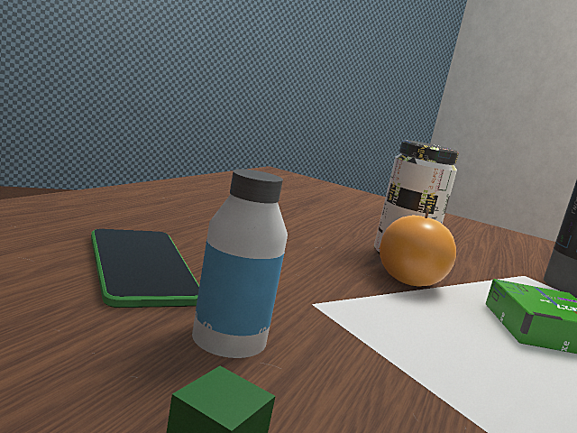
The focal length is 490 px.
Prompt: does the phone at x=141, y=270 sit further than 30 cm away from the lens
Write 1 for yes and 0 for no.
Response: 1

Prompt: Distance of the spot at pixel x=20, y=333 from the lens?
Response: 28.1 cm.

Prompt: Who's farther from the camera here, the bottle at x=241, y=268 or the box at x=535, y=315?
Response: The box.

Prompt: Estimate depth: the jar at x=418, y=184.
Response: 51.7 cm.

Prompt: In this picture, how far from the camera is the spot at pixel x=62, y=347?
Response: 27.5 cm.

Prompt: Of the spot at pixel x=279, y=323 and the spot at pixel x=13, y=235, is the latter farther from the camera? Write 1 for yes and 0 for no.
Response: 1

